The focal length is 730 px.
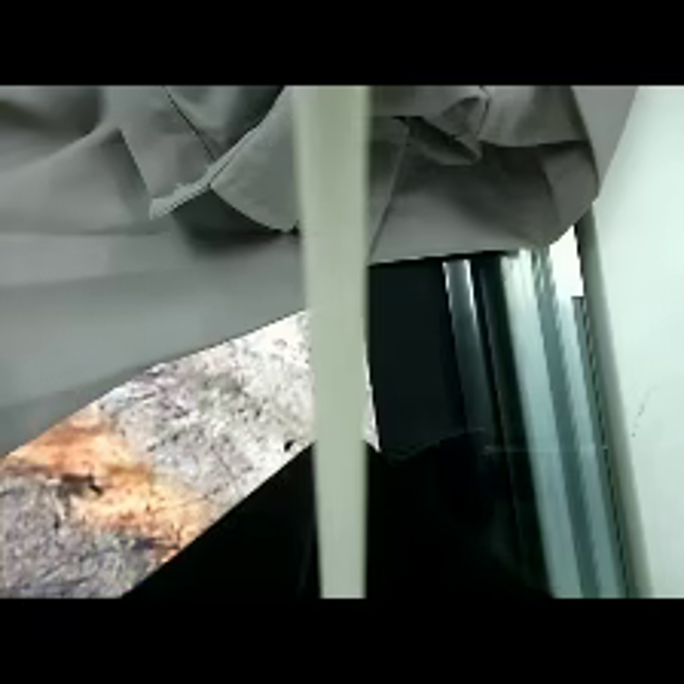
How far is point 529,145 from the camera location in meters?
0.295

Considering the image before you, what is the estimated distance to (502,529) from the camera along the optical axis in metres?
0.333

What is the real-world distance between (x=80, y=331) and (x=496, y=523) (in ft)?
0.651

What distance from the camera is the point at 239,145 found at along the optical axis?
0.247 m

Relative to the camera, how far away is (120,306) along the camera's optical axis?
0.276 m

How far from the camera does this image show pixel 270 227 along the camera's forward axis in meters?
0.299

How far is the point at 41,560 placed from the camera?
0.907 feet

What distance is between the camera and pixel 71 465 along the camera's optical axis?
28.3 cm

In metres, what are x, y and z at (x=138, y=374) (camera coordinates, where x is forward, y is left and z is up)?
(0.288, 0.071, -0.008)

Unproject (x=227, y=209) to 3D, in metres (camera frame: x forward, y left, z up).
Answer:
(0.288, 0.036, 0.056)

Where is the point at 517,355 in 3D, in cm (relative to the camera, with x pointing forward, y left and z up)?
(34.0, -9.1, -0.2)

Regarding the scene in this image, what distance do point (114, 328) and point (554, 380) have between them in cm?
19.9

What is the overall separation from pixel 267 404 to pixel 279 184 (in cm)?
9.1

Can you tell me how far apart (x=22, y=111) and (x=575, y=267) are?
0.245m

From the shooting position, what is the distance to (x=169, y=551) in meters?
0.287

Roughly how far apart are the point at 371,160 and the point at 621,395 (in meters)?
0.157

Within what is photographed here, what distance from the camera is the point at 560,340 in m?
0.343

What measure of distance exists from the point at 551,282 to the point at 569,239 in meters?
0.021
